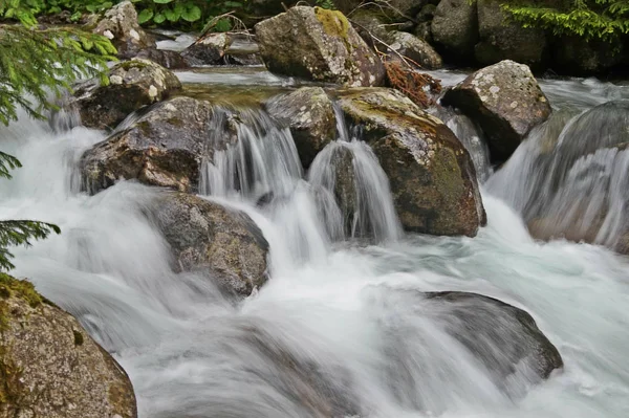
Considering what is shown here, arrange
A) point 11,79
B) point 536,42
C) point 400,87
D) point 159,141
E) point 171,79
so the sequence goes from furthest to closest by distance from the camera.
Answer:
1. point 536,42
2. point 400,87
3. point 171,79
4. point 159,141
5. point 11,79

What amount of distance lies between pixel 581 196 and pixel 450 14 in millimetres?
5789

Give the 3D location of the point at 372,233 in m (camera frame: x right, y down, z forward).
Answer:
(0.63, 0.26, 6.21)

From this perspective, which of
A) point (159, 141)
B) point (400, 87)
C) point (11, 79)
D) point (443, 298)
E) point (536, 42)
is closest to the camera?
point (11, 79)

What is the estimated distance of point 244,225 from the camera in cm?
530

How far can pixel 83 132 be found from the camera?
603 cm

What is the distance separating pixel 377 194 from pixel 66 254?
3.14 m

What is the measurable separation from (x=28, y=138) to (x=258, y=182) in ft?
7.91

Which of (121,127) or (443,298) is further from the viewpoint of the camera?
(121,127)

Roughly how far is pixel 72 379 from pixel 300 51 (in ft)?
21.0

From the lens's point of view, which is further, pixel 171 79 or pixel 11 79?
pixel 171 79

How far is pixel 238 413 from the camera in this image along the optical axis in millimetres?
3340

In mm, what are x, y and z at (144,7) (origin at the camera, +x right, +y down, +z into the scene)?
(-4365, -5157, 14812)

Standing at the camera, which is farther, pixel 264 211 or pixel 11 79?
pixel 264 211

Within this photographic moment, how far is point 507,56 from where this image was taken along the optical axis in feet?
34.6

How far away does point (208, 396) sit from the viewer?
346 cm

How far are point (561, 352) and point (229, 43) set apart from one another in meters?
8.16

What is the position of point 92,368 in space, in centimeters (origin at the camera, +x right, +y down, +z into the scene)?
(-101, 73, 264)

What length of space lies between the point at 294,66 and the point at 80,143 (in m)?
3.44

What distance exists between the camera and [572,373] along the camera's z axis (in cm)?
418

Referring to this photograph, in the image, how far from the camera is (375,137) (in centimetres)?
629

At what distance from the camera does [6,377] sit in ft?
7.66

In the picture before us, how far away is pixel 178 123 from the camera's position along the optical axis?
19.0ft
